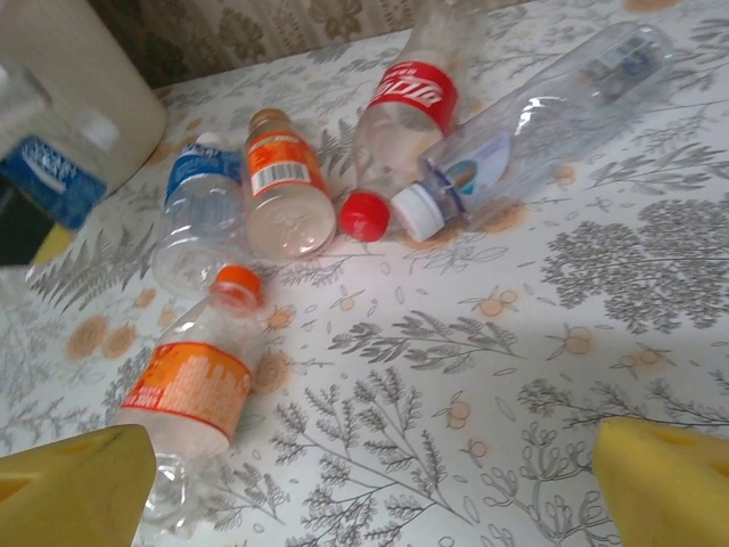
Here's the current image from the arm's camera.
Query: Suppose the picture is reflected across a vertical line. Would the white cap at (414, 205) then sit to the left or right of the orange label at (194, 381)?
Result: left
Query: If the image's left-right axis were reversed, which side of the red cap at (366, 211) would the orange label at (194, 381) be on: left or right?
Result: right
